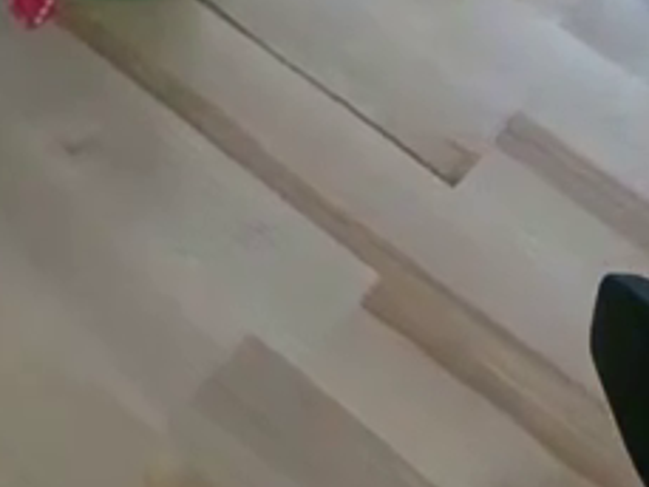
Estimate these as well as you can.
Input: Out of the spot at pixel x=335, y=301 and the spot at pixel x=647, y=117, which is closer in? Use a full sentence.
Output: Measured from the camera, the closer of the spot at pixel x=335, y=301 and the spot at pixel x=647, y=117 is the spot at pixel x=335, y=301.
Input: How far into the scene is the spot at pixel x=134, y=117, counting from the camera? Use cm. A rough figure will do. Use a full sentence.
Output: In camera coordinates, the spot at pixel x=134, y=117 has a depth of 32cm.
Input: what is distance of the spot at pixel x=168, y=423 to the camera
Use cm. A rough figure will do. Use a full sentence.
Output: The camera is separated from the spot at pixel x=168, y=423 by 28cm.
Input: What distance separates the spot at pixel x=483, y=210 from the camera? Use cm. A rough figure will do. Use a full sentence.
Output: From the look of it, the spot at pixel x=483, y=210 is 33cm from the camera.
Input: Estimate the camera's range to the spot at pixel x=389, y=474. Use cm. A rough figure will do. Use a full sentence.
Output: The estimated depth of the spot at pixel x=389, y=474 from the camera is 29cm.
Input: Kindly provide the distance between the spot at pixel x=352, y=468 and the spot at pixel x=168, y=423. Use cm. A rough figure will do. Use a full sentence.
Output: The 3D distance between the spot at pixel x=352, y=468 and the spot at pixel x=168, y=423 comes to 6cm.
